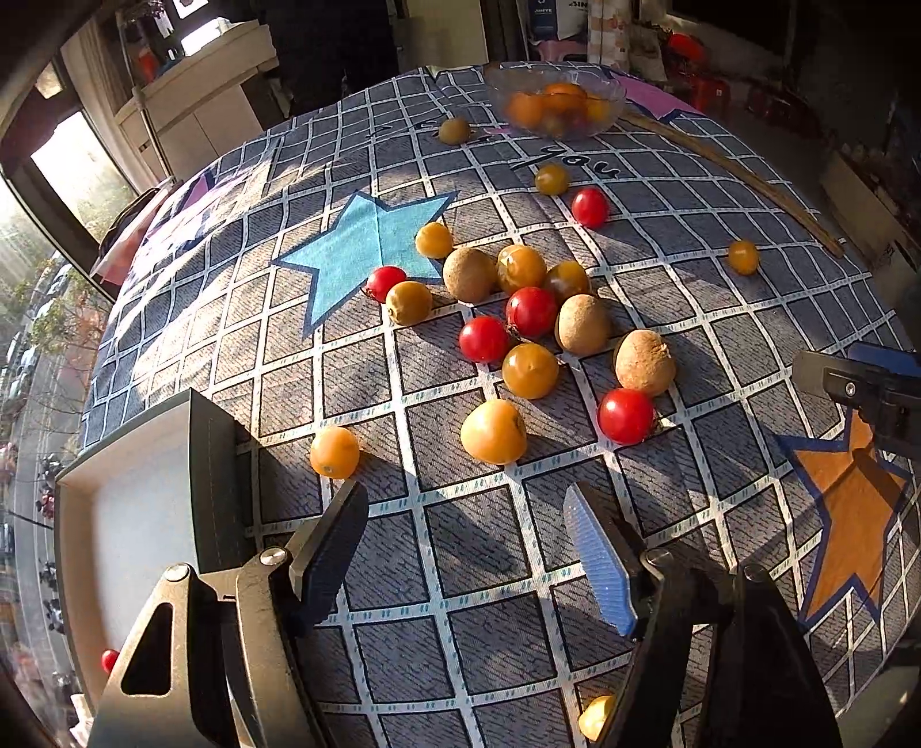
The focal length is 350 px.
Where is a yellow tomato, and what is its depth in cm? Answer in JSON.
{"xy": [494, 435], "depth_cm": 12.4}
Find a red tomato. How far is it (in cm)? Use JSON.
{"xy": [625, 411], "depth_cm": 12.1}
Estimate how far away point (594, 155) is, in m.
0.224
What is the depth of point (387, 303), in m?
0.162
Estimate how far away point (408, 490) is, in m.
0.138
